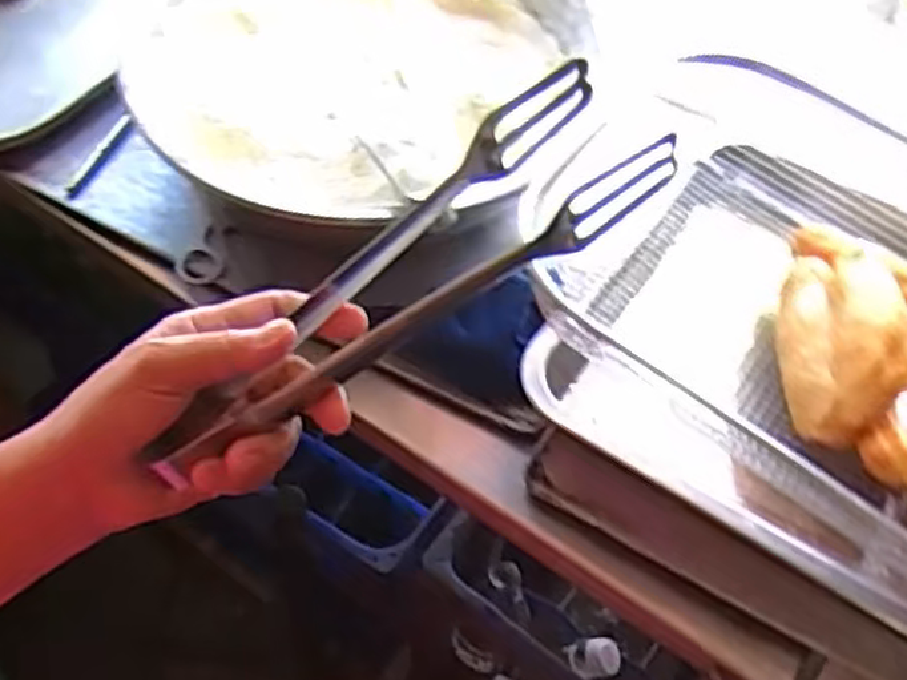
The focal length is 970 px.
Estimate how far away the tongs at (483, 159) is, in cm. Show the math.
Endpoints: (151, 464), (675, 139)
Real size ≈ 24.5 cm
Apparent size = √((675 - 151)² + (464 - 139)²) = 617 px
Distance = focal length · real size / apparent size = 970 · 24.5 / 617 = 38.5 cm
